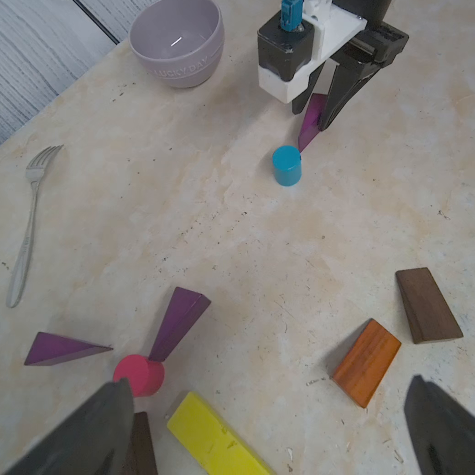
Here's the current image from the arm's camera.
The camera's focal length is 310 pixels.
How far past the fingertips, in the pointing direction, is the pink cylinder near column 140, row 373?
Approximately 9.9 centimetres.
Give the distance from the end effector fingertips to the yellow bar near column 213, row 439.
Approximately 17.1 centimetres.
Give the horizontal offset in the image from the fingertips to the pink cylinder near column 140, row 373.
Left by 9.2 centimetres.
